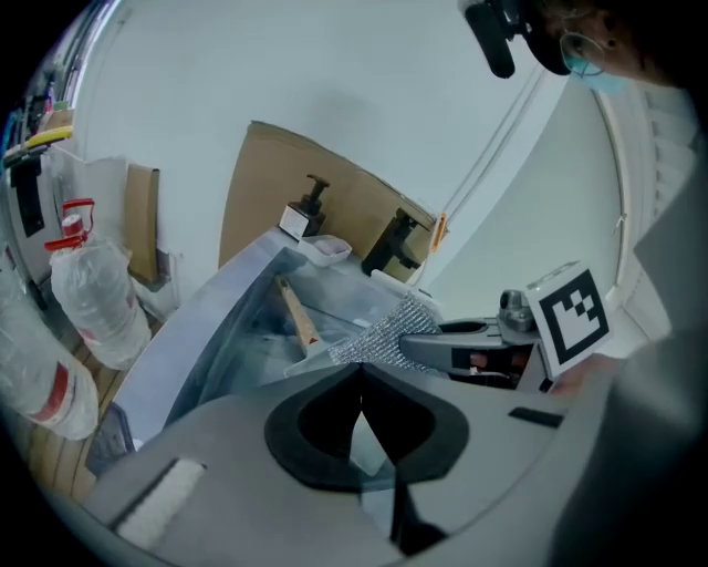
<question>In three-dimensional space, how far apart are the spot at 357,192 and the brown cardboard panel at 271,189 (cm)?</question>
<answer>I get 22.6 cm.</answer>
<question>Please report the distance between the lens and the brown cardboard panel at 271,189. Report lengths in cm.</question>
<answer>Around 37.9 cm.</answer>
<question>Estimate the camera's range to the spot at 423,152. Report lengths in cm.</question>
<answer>About 35.2 cm.</answer>
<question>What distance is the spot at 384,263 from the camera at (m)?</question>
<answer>Close to 0.392 m.</answer>
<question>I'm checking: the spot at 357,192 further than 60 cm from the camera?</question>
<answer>No.</answer>
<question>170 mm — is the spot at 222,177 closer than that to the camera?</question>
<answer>No.</answer>
